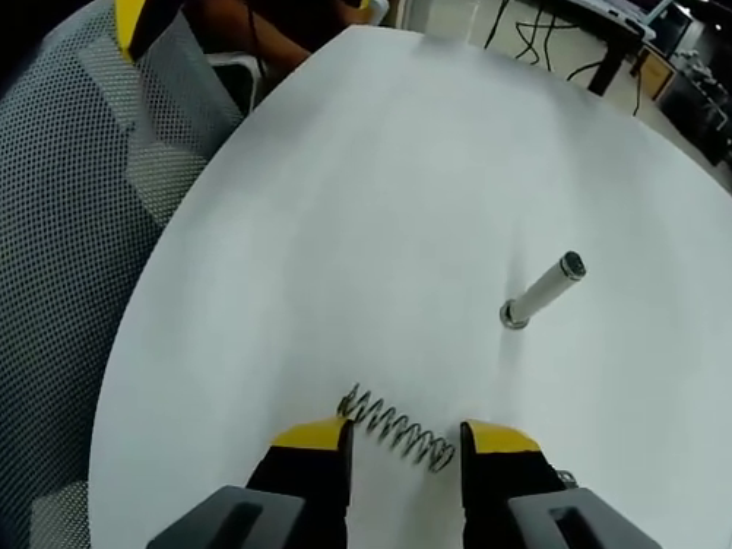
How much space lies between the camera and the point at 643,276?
0.165m

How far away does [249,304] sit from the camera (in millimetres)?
150

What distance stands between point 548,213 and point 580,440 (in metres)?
0.149

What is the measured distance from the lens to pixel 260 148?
20.6cm

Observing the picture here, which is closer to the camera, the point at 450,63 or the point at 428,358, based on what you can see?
the point at 428,358

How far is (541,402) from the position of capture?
128mm

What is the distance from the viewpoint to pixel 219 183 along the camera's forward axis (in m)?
0.189

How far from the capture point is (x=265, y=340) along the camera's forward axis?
0.141 m

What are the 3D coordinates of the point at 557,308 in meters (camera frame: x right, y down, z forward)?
(0.109, 0.019, 0.152)

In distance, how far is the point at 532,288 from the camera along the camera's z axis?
123 mm

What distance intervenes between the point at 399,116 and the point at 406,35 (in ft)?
0.757

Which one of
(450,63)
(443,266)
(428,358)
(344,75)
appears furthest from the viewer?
(450,63)

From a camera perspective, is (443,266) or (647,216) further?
(647,216)

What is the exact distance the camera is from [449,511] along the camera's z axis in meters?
0.105

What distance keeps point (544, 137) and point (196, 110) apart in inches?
11.69

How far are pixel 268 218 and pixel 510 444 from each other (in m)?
0.165

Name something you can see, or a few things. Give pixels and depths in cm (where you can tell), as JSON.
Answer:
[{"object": "mesh chair", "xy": [54, 225]}, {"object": "pin", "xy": [545, 291], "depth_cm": 11.3}, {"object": "spring", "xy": [396, 428], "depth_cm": 12.4}]

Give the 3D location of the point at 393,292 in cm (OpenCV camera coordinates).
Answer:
(1.4, 0.9, 15.4)
